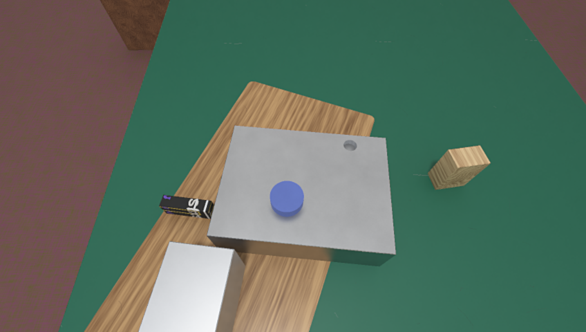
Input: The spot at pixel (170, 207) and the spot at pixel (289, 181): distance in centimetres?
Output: 14.8
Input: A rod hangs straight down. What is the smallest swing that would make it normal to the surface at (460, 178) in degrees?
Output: 90
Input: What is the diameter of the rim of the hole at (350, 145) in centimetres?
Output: 1.6
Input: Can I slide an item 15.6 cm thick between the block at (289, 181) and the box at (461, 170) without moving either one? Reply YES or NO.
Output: NO
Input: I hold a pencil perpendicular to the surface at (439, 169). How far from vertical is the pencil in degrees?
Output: 90
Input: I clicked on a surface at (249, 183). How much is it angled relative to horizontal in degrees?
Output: 0
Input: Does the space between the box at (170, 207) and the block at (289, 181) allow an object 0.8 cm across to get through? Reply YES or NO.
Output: YES
